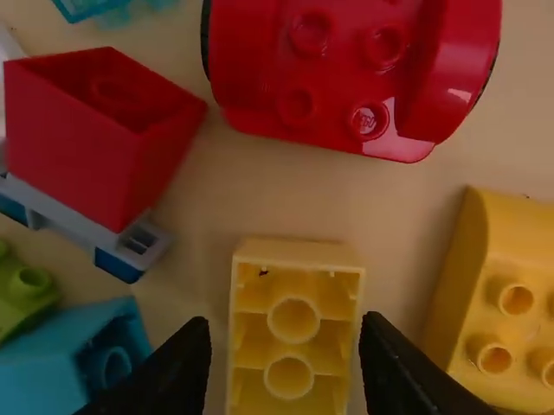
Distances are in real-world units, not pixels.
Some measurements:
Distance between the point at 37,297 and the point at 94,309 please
0.6 inches or so.
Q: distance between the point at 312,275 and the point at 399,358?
Around 1.1 inches.
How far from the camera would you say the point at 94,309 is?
Looks like 4.1 inches.
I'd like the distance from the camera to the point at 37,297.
Looks like 3.9 inches.
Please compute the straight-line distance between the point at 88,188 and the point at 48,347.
My estimate is 1.7 inches.
